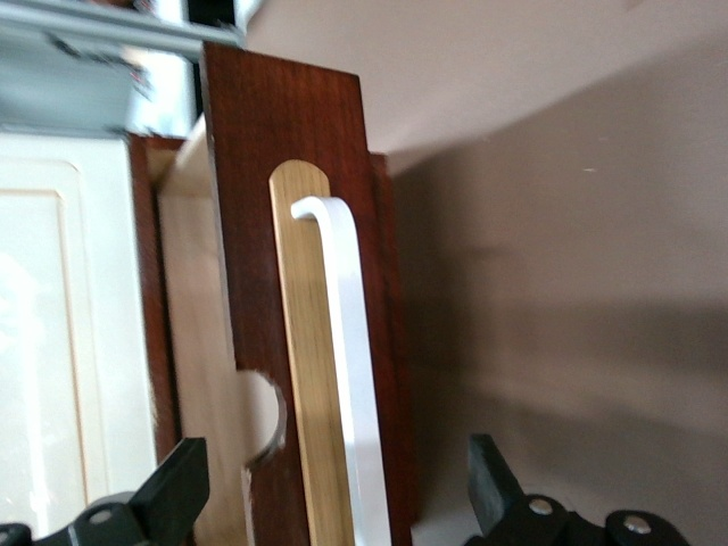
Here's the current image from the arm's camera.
Q1. what is distance of the white bar handle at [347, 375] to the camera
A1. about 173 mm

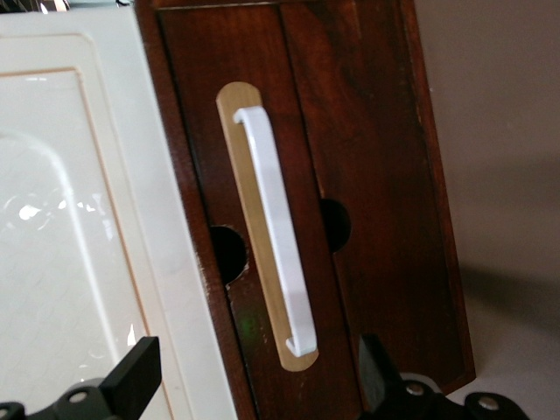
Q2. what is distance of the white U-shaped bar handle at [274, 227] to the camera
A2. about 205 mm

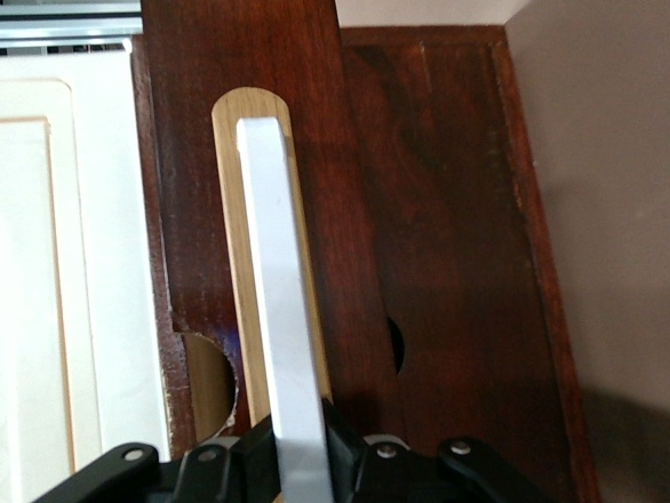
Q3. what is distance of the white handle at [282, 316] to the camera
A3. about 134 mm

